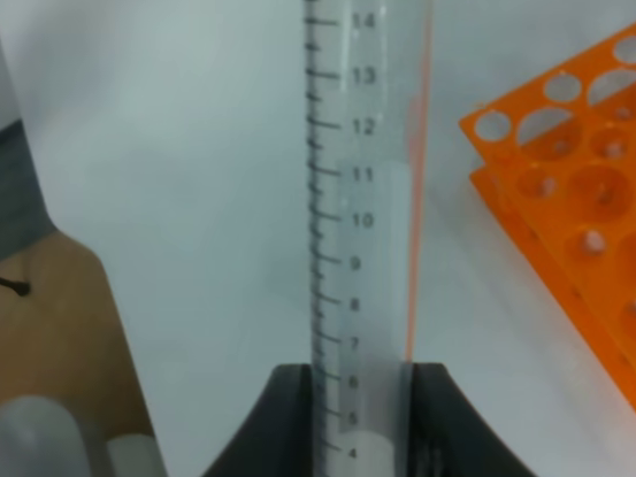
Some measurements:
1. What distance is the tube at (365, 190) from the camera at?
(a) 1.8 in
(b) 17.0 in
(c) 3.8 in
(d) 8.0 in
(c)
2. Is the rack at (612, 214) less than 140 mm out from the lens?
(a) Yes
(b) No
(b)
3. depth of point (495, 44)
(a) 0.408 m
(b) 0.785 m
(a)
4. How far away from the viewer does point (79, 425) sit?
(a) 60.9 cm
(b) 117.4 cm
(a)
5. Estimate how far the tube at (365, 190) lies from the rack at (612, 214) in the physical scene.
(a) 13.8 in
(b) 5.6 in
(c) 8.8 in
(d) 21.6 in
(c)
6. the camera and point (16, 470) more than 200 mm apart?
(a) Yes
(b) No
(a)
